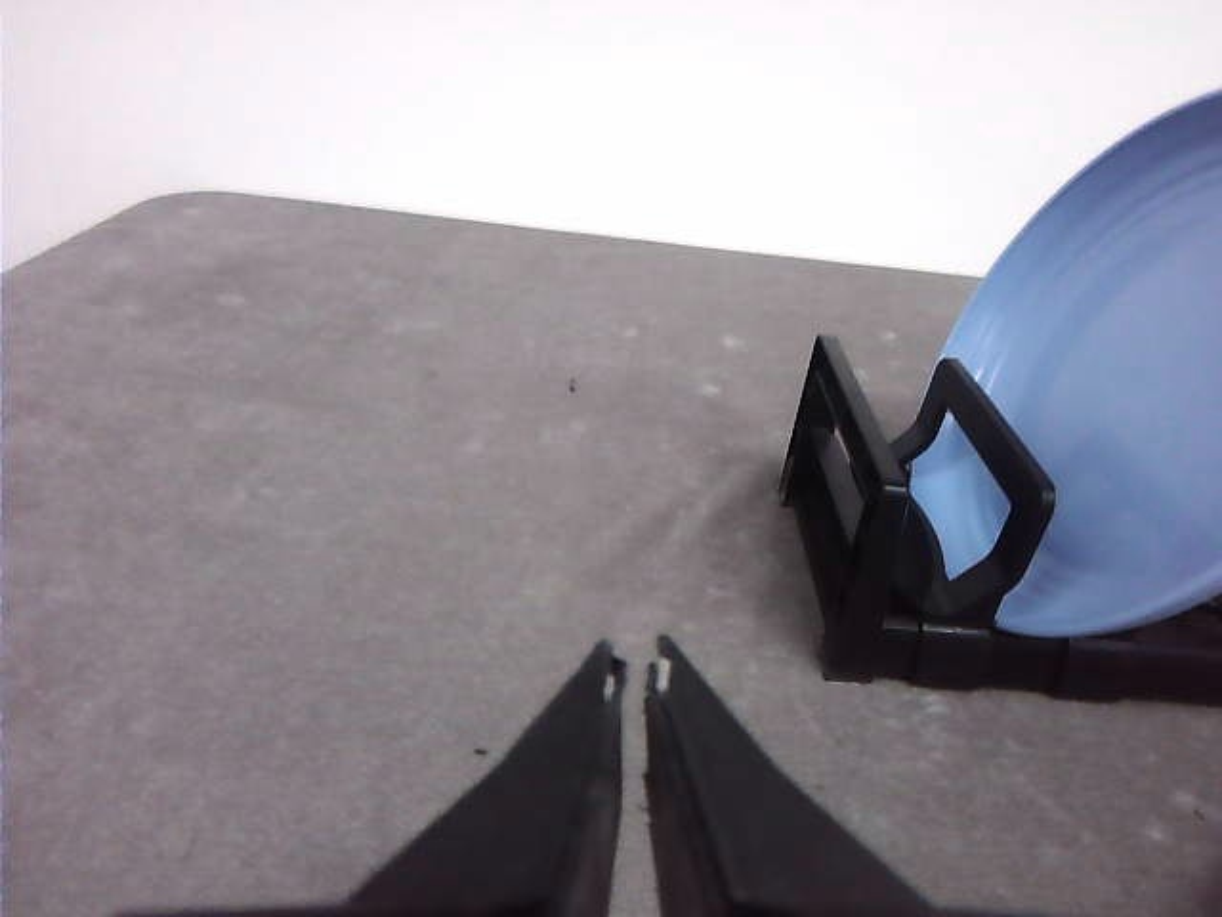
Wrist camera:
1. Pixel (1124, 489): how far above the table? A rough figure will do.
7 centimetres
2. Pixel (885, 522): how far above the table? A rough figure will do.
7 centimetres
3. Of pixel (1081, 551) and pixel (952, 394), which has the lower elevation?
pixel (1081, 551)
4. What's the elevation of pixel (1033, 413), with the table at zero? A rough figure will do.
6 centimetres
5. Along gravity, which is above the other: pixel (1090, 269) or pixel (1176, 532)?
pixel (1090, 269)
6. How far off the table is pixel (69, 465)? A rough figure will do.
0 centimetres
